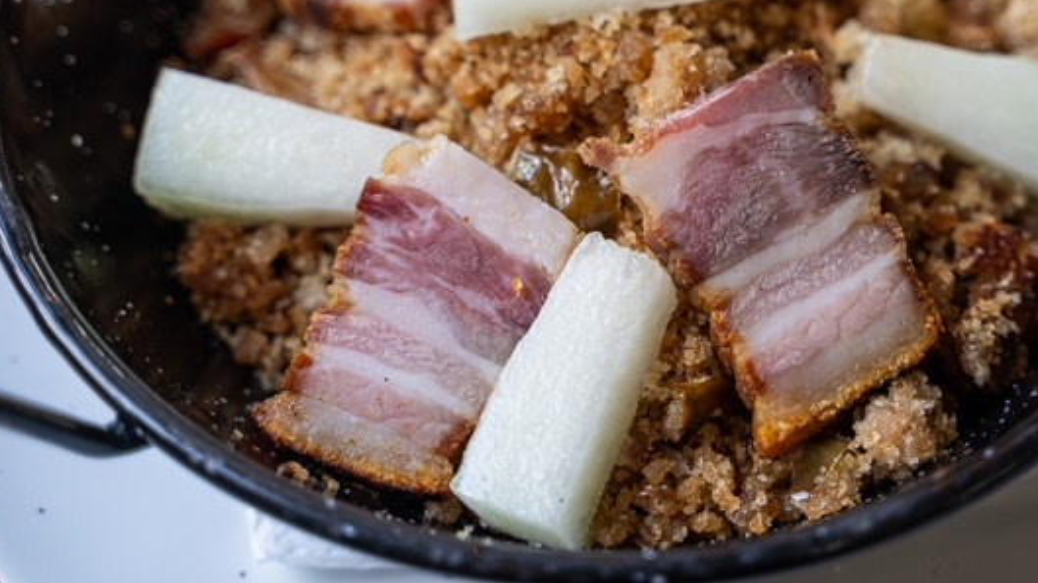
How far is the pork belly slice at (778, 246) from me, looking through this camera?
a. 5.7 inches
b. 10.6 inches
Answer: b
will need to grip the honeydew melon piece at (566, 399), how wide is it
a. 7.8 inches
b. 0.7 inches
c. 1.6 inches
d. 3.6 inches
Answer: b
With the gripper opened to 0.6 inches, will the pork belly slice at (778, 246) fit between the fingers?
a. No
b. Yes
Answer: a
